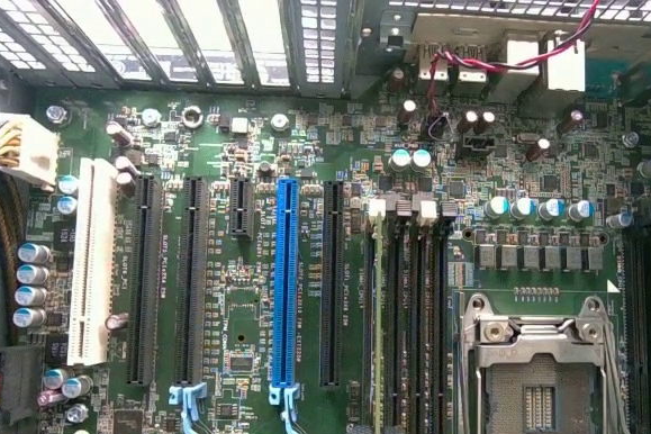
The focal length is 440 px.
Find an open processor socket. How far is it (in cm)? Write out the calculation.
Pixel: (540, 394)
Endpoints: (457, 402), (623, 407)
Apparent size = √((623 − 457)² + (407 − 402)²) = 166 px
True size ≈ 7.9 cm
Distance = focal length × true size / apparent size = 440 × 7.9 / 166 = 20.9 cm
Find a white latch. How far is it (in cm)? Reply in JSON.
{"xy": [378, 206], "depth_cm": 18.8}
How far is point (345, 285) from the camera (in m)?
0.204
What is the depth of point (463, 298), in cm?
20.6
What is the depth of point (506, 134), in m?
0.215
